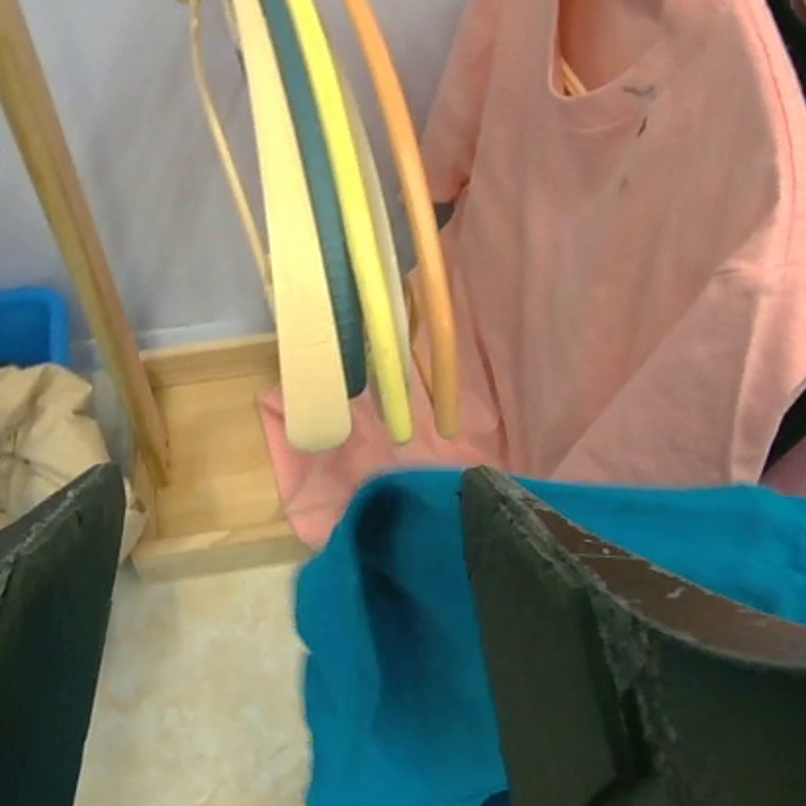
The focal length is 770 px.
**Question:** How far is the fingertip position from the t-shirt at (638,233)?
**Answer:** 32.2 cm.

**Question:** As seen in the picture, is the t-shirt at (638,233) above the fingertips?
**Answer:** Yes.

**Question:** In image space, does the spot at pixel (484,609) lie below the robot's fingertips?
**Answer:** Yes.

